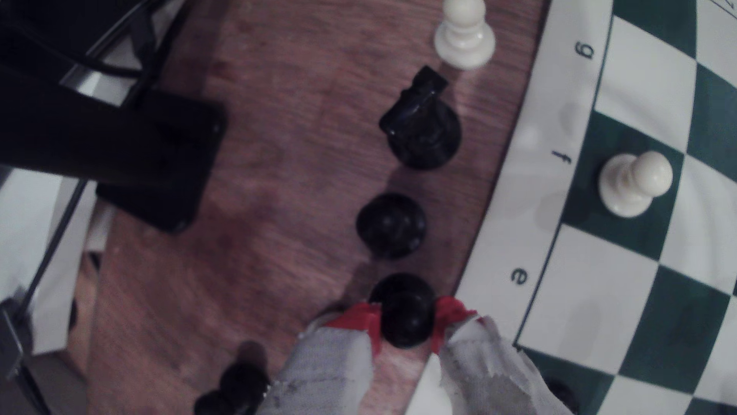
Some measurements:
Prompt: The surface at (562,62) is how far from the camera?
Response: approximately 13.3 centimetres

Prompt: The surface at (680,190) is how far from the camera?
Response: approximately 12.4 centimetres

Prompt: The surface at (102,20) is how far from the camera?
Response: approximately 15.3 centimetres

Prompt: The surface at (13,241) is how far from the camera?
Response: approximately 18.1 centimetres

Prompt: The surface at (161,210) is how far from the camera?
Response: approximately 14.5 centimetres

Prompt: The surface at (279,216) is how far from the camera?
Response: approximately 14.5 centimetres

